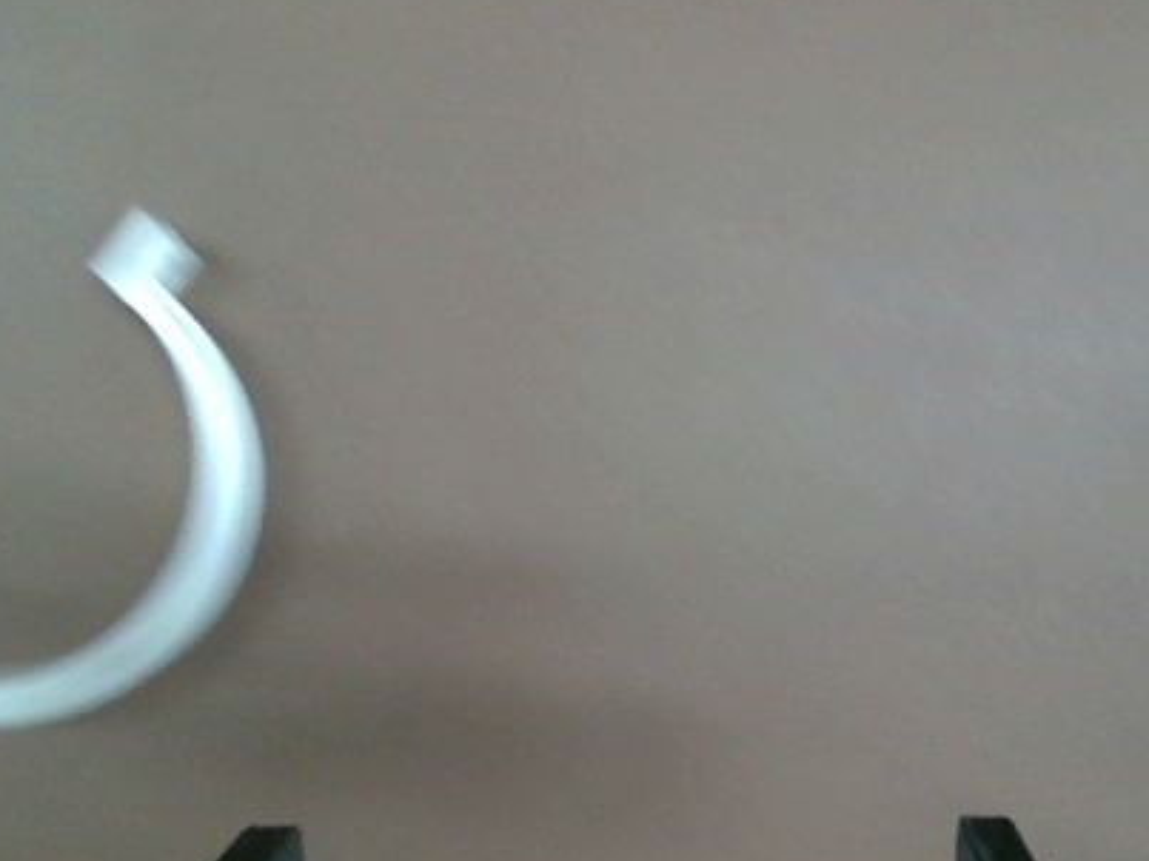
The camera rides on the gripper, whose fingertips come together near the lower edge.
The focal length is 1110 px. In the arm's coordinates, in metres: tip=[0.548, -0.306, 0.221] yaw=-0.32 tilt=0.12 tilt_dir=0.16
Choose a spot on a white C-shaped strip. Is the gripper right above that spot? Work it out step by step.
White C-shaped strip: pixel (146, 266)
Spot straight below the gripper: (606, 581)
Gap right in the picture ≈ -0.152 m
Gap up in the picture ≈ 0.113 m
Picture right, in the arm's axes = (cos(yaw), sin(yaw)) = (cos(-0.32), sin(-0.32)) = (0.949, -0.315)
Picture up, in the arm's axes = (-sin(yaw), cos(yaw)) = (0.315, 0.949)
Move = gap right * picture right + gap up * picture up = -0.152 * (0.949, -0.315) + 0.113 * (0.315, 0.949) = (-0.109, 0.155) m
Target = tip + move = (0.548, -0.306) + (-0.109, 0.155) = (0.439, -0.151) m
Distance to move = sqrt((-0.109)^2 + 0.155^2) = 0.189 m
Lined up (within 0.02 m)? 0.189 >= 0.02, so no
